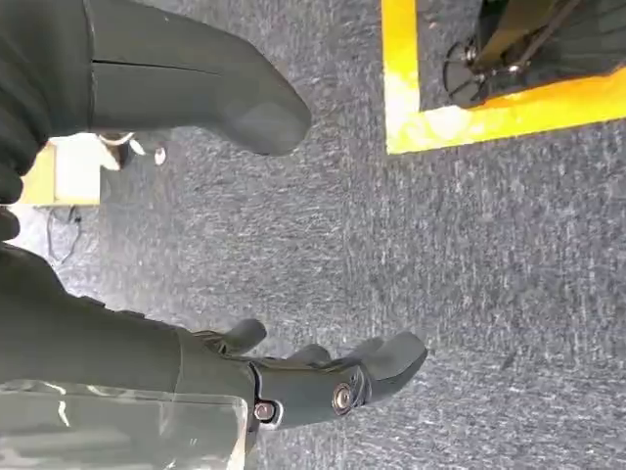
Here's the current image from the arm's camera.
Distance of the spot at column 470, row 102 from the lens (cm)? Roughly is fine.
about 63cm
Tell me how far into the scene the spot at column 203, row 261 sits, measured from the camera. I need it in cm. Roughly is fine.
about 104cm
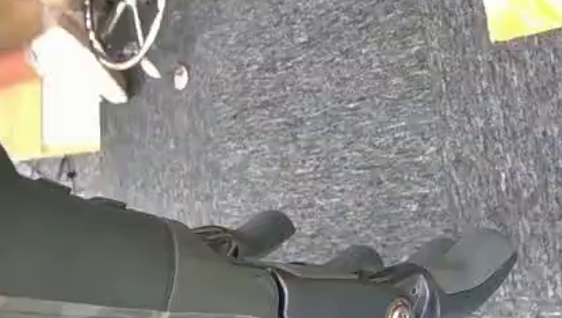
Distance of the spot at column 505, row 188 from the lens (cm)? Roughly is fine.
about 72cm
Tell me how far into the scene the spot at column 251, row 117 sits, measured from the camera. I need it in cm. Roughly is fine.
about 107cm
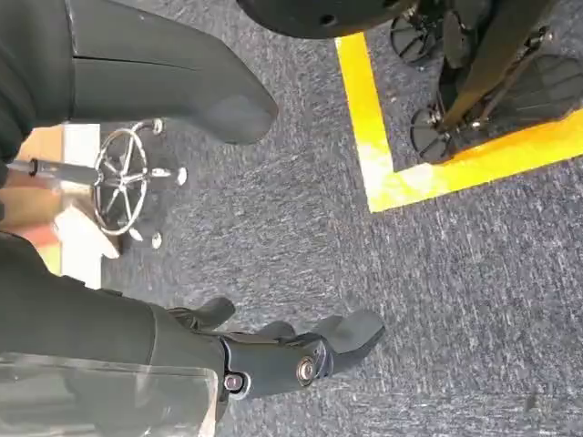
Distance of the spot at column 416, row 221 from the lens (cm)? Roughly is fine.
about 70cm
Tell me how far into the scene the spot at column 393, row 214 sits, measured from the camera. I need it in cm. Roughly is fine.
about 72cm
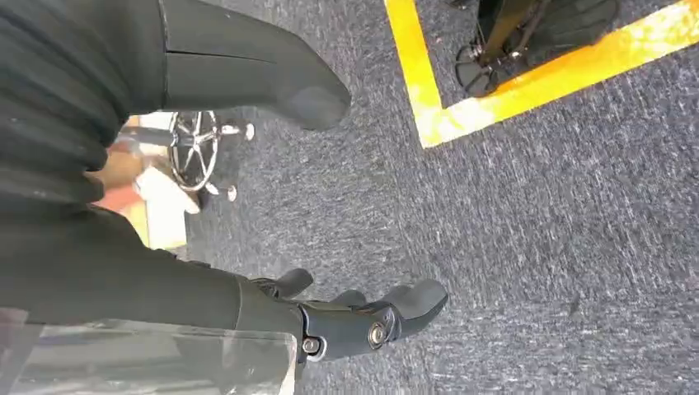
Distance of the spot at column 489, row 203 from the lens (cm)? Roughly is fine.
about 65cm
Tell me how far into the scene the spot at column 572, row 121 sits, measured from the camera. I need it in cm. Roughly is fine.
about 56cm
